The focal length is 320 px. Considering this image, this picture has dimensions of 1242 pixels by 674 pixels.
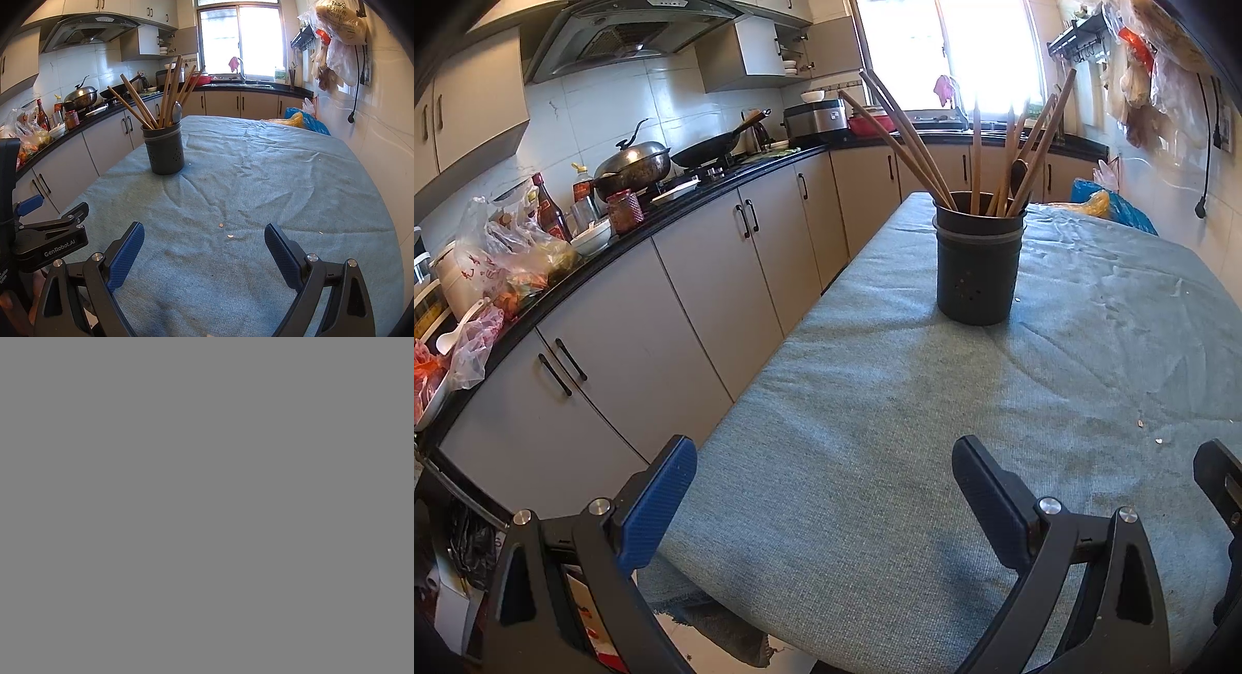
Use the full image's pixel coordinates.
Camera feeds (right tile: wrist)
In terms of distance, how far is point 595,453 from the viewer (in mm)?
644

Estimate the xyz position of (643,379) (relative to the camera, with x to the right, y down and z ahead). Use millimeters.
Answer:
(-507, 90, 777)

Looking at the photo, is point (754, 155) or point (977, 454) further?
point (754, 155)

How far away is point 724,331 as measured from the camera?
3.479ft

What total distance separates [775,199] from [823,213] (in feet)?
1.36

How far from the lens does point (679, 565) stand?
0.463 feet

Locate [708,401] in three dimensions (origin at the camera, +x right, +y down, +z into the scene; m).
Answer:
(-0.400, 0.184, 1.030)

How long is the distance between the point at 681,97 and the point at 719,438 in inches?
67.83

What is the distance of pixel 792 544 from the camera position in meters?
0.15

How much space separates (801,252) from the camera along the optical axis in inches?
55.30

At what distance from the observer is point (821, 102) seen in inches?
48.51

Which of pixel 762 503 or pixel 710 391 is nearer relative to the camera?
pixel 762 503

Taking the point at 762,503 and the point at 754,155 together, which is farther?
the point at 754,155

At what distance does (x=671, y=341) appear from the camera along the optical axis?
0.85 meters

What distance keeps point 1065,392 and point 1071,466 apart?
0.06 m

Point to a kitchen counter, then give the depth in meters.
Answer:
(634,237), 0.671 meters

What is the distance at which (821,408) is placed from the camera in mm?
221

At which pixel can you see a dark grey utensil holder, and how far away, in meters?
[979,260], 0.218 meters

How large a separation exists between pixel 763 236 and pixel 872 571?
1182 millimetres
